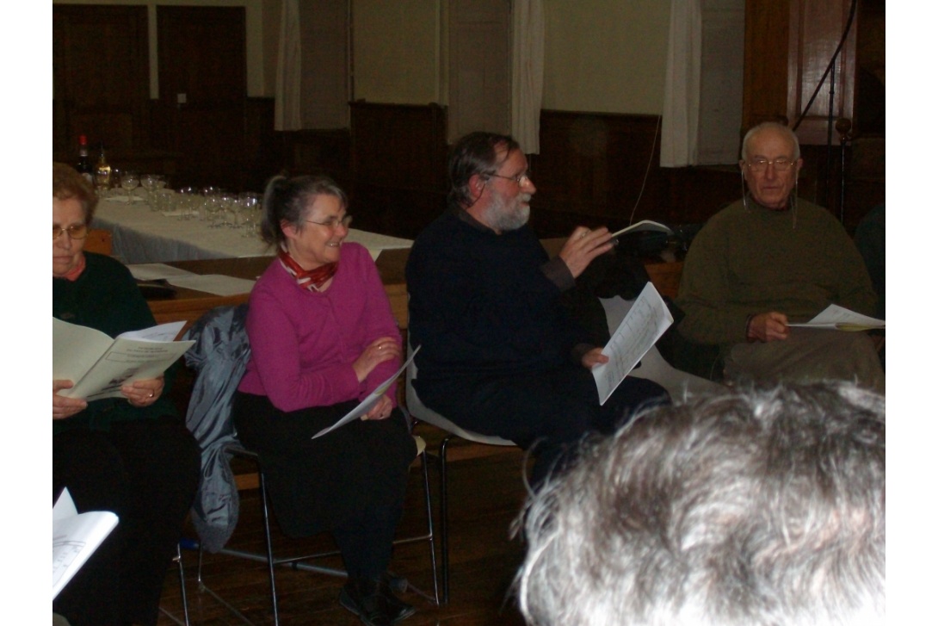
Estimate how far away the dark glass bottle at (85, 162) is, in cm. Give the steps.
Opposite edges: (81, 134), (90, 182)
Actual size ≈ 32.1 cm
Apparent size = √((90 - 81)² + (182 - 134)²) = 49 px
Focal length ≈ 1150 px
Distance = focal length · actual size / apparent size = 1150 · 32.1 / 49 = 753.4 cm
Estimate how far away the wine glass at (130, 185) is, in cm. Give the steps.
Opposite edges: (129, 172), (129, 203)
Actual size ≈ 18.5 cm
Apparent size = 203 - 172 = 31 px
Distance = focal length · actual size / apparent size = 1150 · 18.5 / 31 = 686.3 cm
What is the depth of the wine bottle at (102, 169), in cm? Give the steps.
Opposite edges: (103, 145), (103, 190)
Actual size ≈ 27.5 cm
Apparent size = 190 - 145 = 45 px
Distance = focal length · actual size / apparent size = 1150 · 27.5 / 45 = 702.8 cm
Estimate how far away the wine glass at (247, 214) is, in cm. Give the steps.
Opposite edges: (246, 192), (248, 235)
Actual size ≈ 20.7 cm
Apparent size = √((248 - 246)² + (235 - 192)²) = 43 px
Distance = focal length · actual size / apparent size = 1150 · 20.7 / 43 = 553.6 cm
